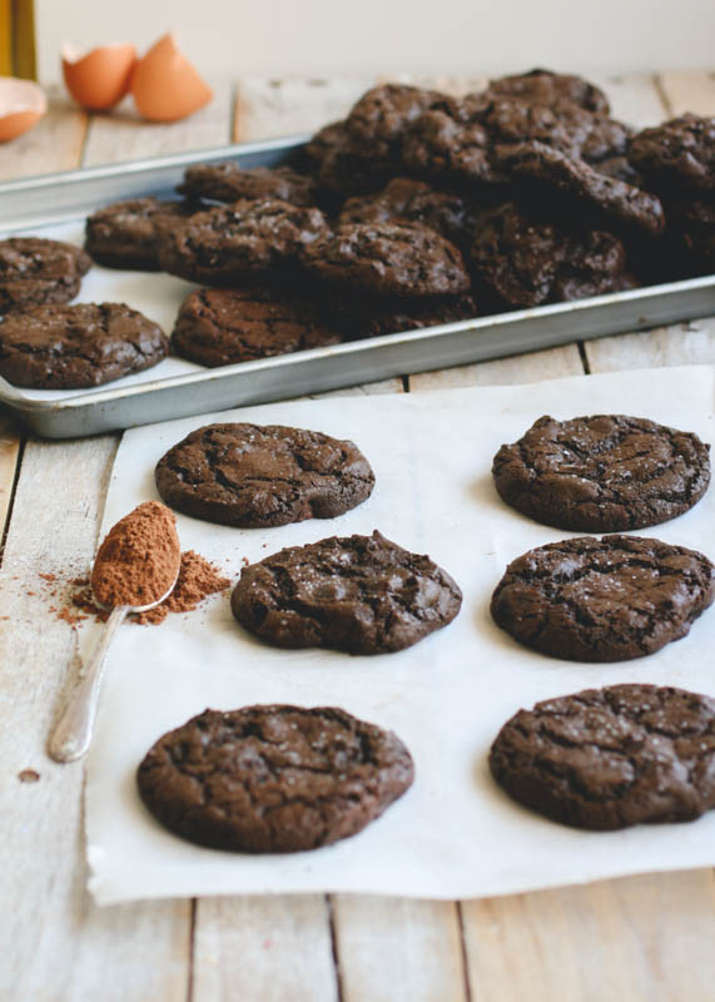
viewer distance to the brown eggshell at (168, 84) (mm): 965
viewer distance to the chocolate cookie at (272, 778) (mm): 507
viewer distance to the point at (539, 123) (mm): 761
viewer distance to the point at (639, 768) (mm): 508
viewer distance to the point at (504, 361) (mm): 727
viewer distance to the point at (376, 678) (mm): 555
